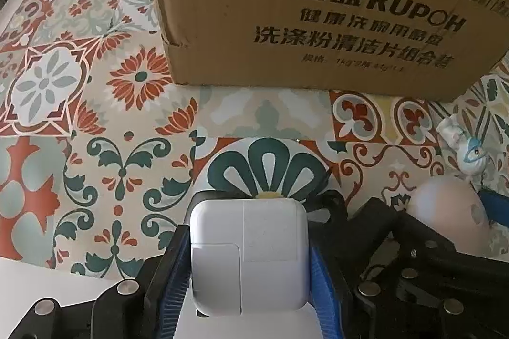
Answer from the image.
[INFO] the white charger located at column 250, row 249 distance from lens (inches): 4
